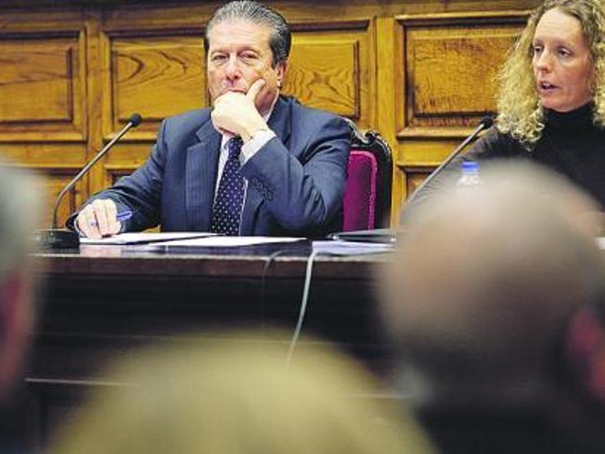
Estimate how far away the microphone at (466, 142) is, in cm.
524.8
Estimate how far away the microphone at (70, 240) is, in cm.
440.2
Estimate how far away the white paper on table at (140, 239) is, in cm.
492.6
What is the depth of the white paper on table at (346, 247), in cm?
404.3
